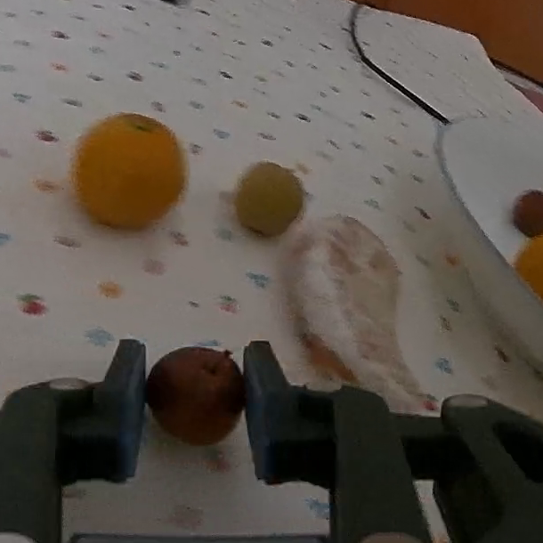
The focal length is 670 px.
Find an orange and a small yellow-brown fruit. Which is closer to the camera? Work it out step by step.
Orange: at (127, 174), depth: about 21.3 cm
Small yellow-brown fruit: at (266, 194), depth: about 24.3 cm
Depths: 21.3 < 24.3
Closer to the camera: orange
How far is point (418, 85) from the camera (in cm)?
45.0
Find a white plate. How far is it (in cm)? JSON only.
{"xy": [489, 162], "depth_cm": 32.2}
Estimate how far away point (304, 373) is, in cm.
20.1
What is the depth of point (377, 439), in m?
0.085
